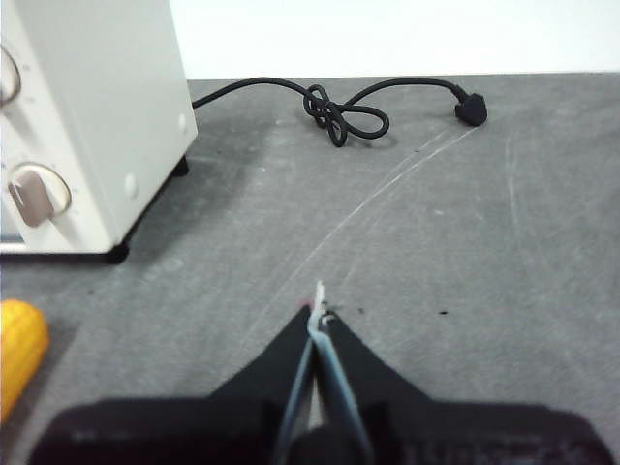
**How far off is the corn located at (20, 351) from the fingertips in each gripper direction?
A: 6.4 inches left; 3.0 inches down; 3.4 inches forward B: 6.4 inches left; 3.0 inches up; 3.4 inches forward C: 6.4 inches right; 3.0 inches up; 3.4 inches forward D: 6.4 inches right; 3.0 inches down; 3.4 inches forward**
A

